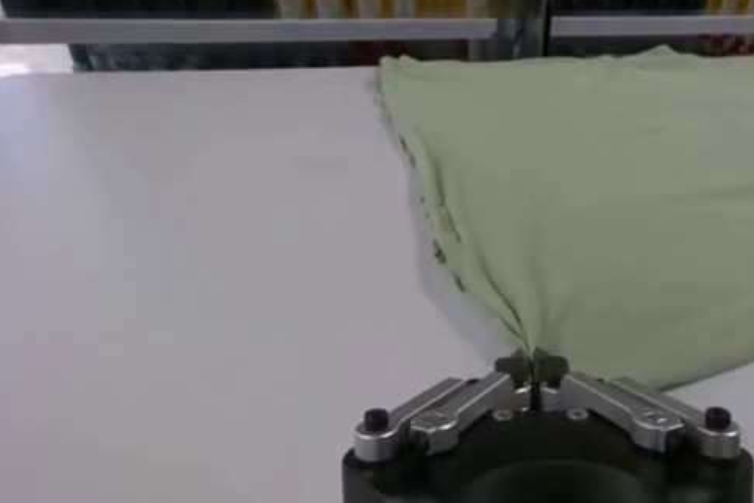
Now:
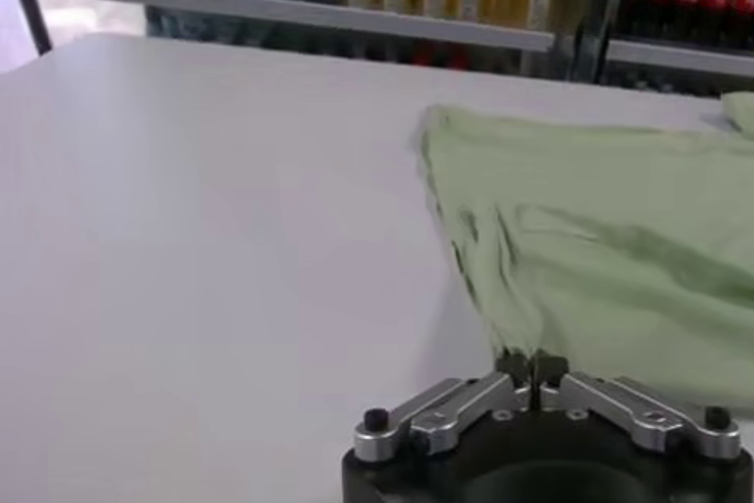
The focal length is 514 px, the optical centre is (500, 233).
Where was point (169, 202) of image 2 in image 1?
[100, 240]
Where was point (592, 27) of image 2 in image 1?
[532, 7]
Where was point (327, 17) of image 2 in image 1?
[260, 33]
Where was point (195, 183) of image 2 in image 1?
[128, 216]
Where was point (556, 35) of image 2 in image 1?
[498, 19]
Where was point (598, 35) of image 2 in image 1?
[540, 14]
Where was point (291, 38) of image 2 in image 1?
[229, 59]
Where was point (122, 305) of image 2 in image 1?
[55, 355]
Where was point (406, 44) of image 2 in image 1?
[348, 49]
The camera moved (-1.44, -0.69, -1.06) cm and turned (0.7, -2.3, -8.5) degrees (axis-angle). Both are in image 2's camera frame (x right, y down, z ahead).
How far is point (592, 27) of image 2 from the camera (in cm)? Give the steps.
In image 1: (532, 7)
Lens distortion: small
Without the rotation = (532, 7) rotated by (-0.7, 2.3, 8.5) degrees = (585, 22)
Shift in x = 585 - 592 = -7 px, too small to triangulate
Depth ~ 102.2 cm
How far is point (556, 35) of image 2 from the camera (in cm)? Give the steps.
In image 1: (498, 19)
Lens distortion: small
Without the rotation = (498, 19) rotated by (-0.7, 2.3, 8.5) degrees = (550, 29)
Shift in x = 550 - 556 = -6 px, too small to triangulate
Depth ~ 107.1 cm
